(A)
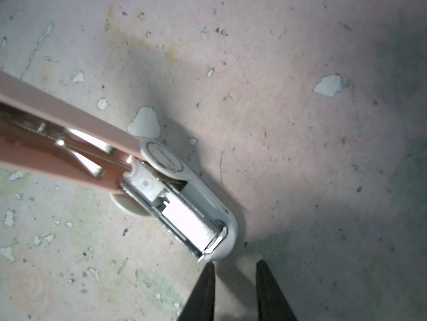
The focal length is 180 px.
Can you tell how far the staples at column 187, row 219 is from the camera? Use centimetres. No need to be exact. 9 cm.
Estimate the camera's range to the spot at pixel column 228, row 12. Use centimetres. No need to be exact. 10 cm.
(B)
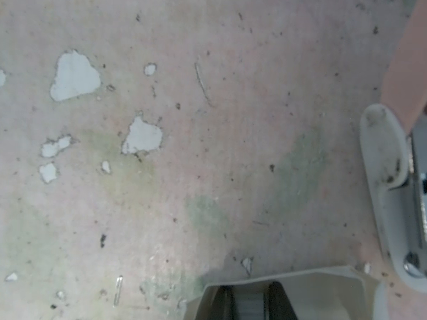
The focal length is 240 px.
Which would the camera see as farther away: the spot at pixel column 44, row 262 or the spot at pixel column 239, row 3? The spot at pixel column 44, row 262.
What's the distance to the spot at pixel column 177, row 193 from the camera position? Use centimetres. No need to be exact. 10 cm.
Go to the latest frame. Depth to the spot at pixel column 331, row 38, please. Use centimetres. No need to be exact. 9 cm.
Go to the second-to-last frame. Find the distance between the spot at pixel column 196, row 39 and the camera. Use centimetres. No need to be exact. 10 cm.
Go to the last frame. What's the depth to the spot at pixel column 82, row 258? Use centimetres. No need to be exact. 11 cm.
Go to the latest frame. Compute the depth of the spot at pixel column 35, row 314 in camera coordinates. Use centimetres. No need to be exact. 11 cm.
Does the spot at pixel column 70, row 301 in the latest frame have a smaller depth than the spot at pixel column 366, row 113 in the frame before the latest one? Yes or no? No.
